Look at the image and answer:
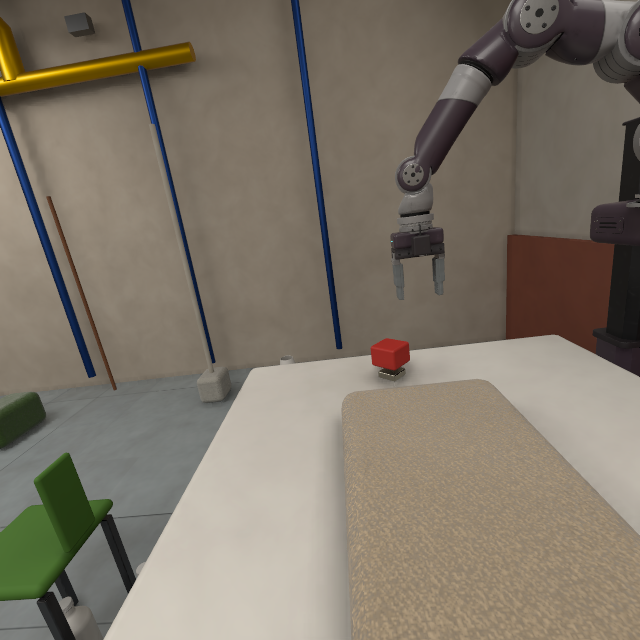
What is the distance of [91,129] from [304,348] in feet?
8.427

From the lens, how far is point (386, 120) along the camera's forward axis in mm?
2716

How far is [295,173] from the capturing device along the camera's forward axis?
2.850 metres

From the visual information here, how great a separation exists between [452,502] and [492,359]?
17.73 inches

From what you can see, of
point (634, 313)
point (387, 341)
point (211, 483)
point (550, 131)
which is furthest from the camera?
point (550, 131)

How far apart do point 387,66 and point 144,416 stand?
329.8 cm

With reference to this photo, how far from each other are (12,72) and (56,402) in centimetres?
270.0

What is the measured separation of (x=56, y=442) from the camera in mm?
2497

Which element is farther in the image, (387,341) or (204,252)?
(204,252)

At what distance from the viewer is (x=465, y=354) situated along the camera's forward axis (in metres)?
0.734

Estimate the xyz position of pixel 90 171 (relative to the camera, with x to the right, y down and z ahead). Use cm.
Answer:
(-194.8, -126.1, 290.5)

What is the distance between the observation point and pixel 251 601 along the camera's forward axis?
0.996ft

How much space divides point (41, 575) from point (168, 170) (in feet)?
8.727

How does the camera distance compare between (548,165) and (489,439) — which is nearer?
(489,439)

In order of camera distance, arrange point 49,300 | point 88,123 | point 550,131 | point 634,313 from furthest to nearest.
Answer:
point 49,300 → point 88,123 → point 550,131 → point 634,313

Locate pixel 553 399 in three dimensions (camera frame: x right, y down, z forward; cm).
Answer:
(36.4, 12.4, 53.3)

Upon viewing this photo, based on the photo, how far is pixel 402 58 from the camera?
2595 mm

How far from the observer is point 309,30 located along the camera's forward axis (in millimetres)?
2568

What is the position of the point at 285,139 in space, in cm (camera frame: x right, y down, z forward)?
(-28.0, -146.7, 278.1)

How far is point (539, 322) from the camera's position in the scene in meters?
2.597

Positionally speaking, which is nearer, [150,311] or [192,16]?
[192,16]

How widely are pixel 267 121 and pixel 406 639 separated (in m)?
3.141

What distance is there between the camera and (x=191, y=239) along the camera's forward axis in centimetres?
303.4
